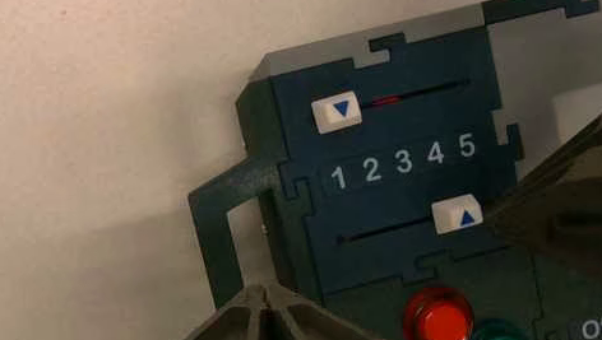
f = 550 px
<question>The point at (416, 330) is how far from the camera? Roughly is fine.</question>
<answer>Approximately 0.25 m.</answer>
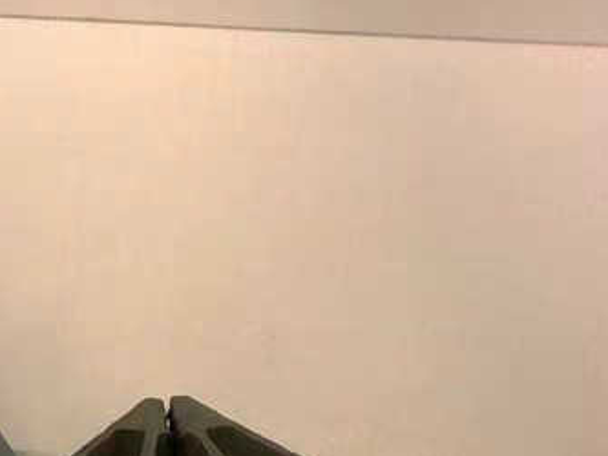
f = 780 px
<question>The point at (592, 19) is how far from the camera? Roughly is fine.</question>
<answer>Approximately 0.64 m.</answer>
